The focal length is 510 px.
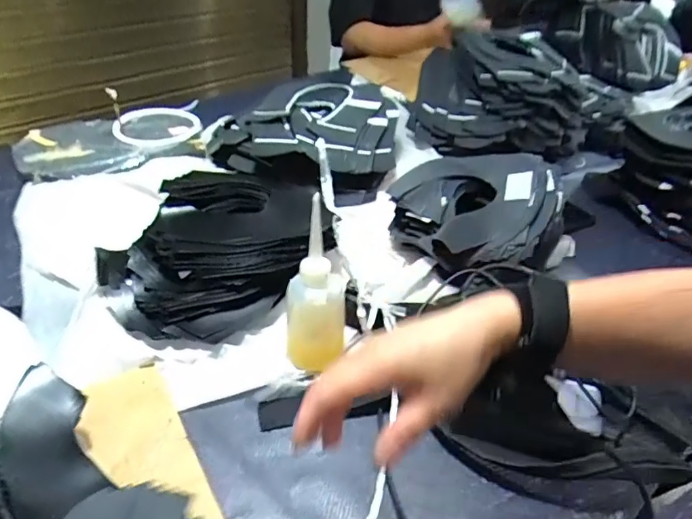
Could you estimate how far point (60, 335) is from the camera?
1.834 feet

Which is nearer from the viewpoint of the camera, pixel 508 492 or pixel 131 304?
pixel 508 492

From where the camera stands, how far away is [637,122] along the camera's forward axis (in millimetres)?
770

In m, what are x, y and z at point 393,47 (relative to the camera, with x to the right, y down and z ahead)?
(0.122, -0.540, 1.298)

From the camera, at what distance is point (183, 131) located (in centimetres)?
94.9

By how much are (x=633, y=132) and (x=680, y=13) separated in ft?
3.019

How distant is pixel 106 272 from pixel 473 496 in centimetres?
47.2

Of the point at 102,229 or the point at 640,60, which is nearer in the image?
the point at 102,229

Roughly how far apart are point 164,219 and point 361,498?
0.377 meters

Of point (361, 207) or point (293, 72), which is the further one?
point (293, 72)

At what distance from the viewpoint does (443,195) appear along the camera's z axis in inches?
26.05

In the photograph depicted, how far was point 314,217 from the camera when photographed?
1.545 ft

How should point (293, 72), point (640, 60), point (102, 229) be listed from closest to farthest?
point (102, 229) < point (640, 60) < point (293, 72)

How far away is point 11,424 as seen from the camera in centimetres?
39.2

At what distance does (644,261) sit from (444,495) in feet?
1.687

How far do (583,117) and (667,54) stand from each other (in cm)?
41.0

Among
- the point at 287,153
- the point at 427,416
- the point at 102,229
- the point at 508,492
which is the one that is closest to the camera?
the point at 427,416

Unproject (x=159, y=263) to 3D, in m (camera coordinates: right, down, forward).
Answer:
(-0.212, 0.005, 0.577)

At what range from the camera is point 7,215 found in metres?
0.726

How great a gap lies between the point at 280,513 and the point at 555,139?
0.736 meters

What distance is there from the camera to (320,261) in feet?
1.620

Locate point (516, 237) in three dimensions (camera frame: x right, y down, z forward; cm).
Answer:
(20.8, -2.7, 62.1)

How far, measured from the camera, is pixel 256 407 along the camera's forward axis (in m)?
0.485
